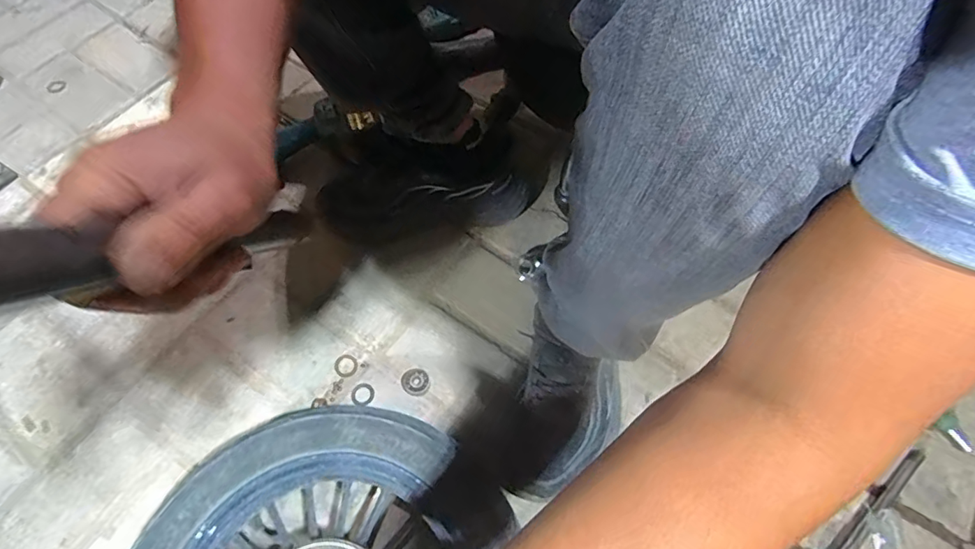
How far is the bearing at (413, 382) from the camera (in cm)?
57.1
